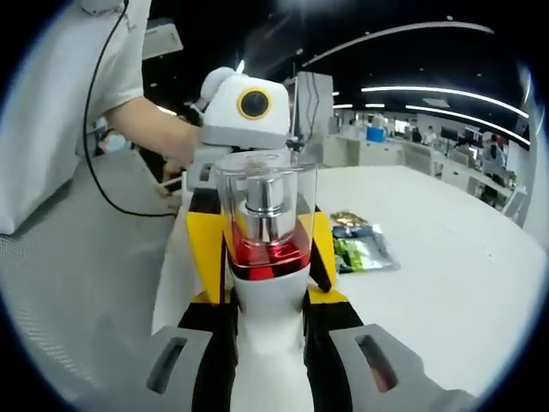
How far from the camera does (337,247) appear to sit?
267 millimetres

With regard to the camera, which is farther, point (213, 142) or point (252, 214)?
point (213, 142)

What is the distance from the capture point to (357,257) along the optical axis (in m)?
0.24

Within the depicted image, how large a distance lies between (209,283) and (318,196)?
16.78 inches

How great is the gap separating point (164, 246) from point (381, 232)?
406 mm

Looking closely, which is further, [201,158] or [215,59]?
[215,59]

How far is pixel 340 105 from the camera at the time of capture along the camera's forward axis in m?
4.61

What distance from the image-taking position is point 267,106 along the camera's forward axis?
13.1cm

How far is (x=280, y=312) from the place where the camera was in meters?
0.08

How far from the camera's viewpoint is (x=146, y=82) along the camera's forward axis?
2991mm

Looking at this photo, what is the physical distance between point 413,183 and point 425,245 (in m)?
0.50

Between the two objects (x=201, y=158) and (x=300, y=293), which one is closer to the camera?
(x=300, y=293)

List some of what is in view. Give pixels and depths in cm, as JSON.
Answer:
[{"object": "sachets", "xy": [358, 249], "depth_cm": 25.7}, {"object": "bottle", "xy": [264, 249], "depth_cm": 7.1}]

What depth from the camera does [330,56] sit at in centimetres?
295.2

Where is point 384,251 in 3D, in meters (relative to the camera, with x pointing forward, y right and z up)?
(0.245, 0.182, -0.072)

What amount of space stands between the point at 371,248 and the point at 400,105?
5.46 metres

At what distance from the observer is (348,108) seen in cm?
452.4

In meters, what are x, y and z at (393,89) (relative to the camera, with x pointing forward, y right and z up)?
(3.363, 3.354, 3.230)
